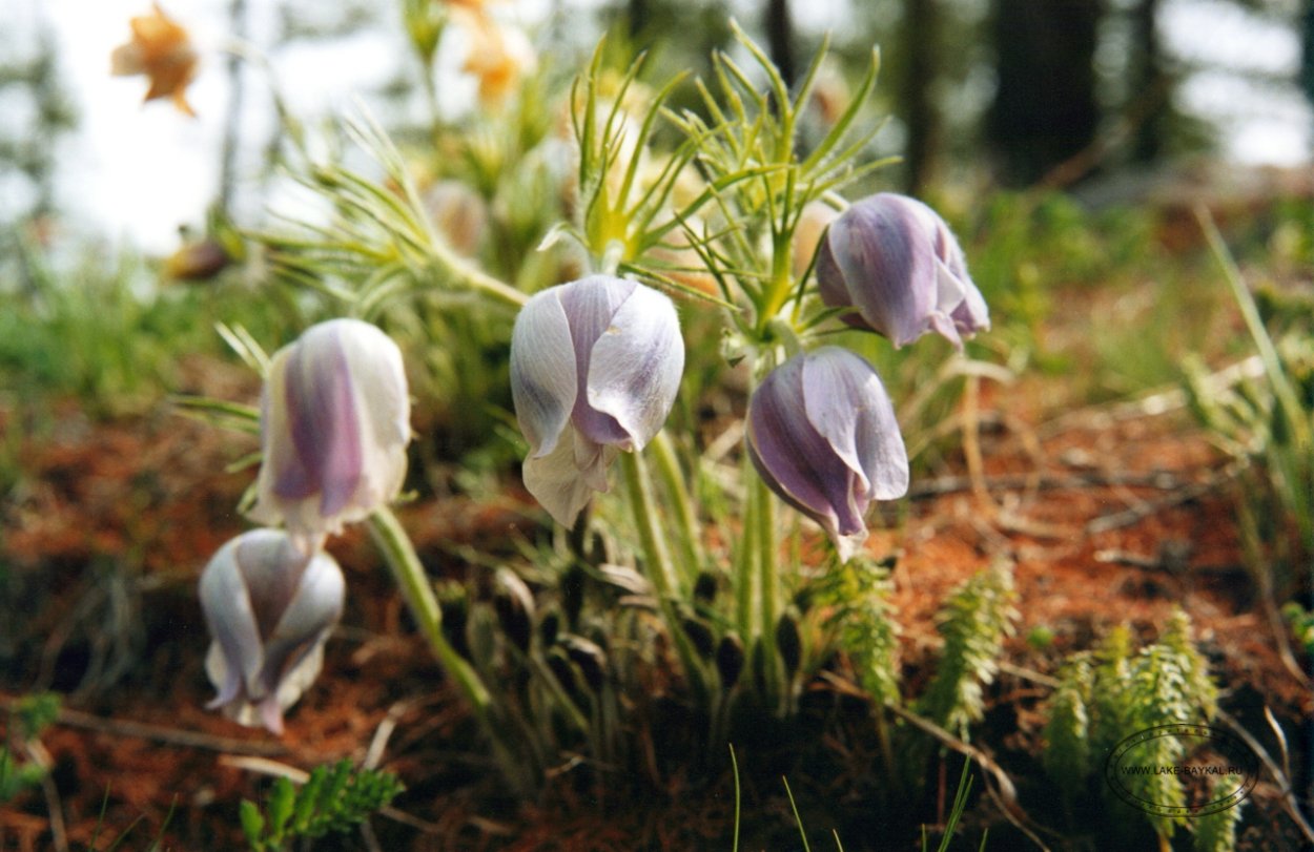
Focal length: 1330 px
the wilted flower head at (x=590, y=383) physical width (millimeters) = 29
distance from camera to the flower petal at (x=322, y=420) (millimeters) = 250
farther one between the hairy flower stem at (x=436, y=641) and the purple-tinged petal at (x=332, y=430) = hairy flower stem
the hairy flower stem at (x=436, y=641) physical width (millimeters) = 4
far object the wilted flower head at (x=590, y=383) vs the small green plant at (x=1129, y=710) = small green plant
